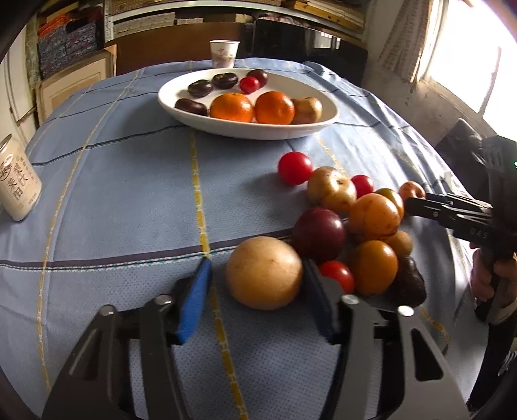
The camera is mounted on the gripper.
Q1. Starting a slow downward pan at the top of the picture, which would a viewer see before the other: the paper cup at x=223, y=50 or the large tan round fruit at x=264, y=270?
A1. The paper cup

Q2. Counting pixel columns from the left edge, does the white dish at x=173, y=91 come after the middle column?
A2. No

